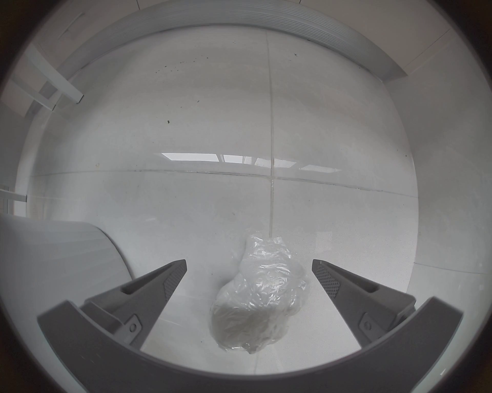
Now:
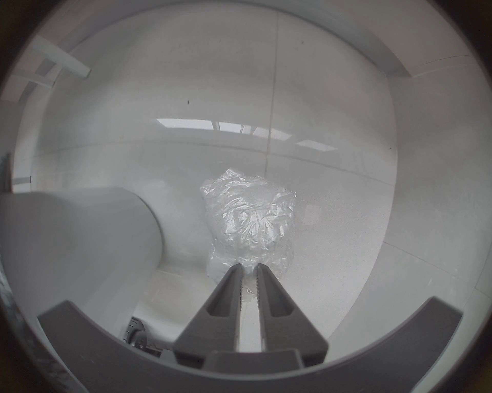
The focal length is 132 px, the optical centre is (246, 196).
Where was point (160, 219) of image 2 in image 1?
[134, 268]
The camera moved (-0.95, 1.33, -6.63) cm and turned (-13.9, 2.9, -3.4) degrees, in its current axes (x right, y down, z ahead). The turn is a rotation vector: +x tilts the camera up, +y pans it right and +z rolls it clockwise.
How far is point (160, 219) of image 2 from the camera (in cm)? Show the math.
Same point in image 1: (134, 268)
Lens distortion: too large to triangulate
Estimated depth ≈ 20.6 cm
